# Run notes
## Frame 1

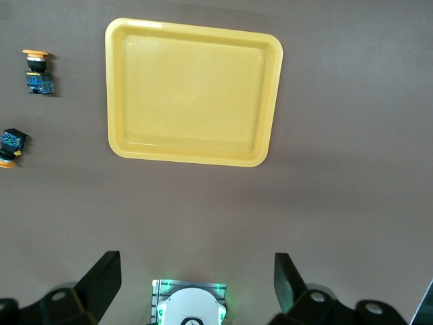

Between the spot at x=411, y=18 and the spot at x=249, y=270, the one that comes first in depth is the spot at x=411, y=18.
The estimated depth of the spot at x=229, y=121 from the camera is 56.3 centimetres.
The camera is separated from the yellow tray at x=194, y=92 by 54.0 centimetres.
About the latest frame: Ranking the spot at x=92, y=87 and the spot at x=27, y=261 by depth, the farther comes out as the spot at x=27, y=261.
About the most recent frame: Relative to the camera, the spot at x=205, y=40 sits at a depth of 50.8 centimetres.
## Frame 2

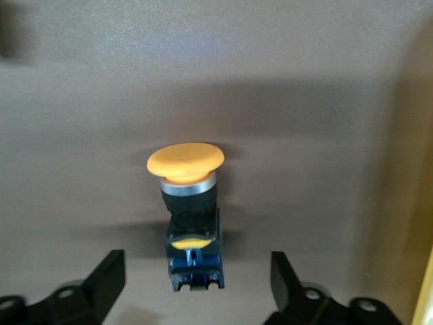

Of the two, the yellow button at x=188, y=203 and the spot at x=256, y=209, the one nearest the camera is the yellow button at x=188, y=203.
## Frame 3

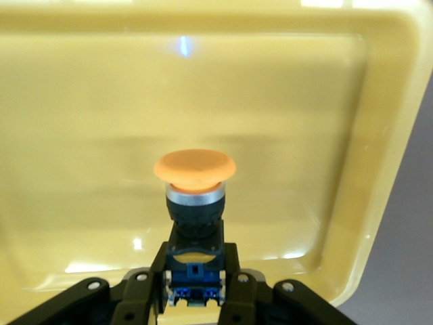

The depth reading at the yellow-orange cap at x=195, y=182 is 12.9 centimetres.
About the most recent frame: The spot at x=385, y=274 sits 27.3 centimetres from the camera.
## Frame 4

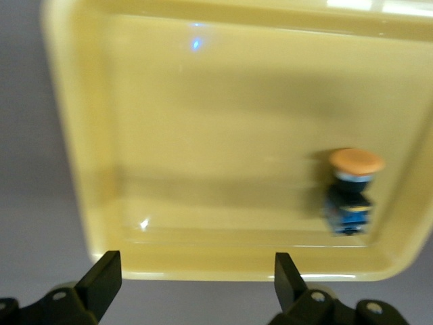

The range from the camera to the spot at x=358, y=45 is 20.3 centimetres.
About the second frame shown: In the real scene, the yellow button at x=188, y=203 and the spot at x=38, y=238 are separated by 12.0 centimetres, point to point.
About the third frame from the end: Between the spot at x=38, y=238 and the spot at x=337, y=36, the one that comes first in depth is the spot at x=337, y=36.
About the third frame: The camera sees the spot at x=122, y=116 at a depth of 18.0 centimetres.
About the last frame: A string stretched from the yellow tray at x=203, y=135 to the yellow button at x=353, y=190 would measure 13.9 centimetres.
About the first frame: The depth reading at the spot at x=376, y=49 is 52.8 centimetres.
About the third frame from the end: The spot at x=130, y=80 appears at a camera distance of 13.9 centimetres.
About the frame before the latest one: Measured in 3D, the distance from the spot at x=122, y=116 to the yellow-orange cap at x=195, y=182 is 8.5 centimetres.
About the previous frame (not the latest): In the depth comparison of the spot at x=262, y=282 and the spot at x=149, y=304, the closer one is the spot at x=149, y=304.
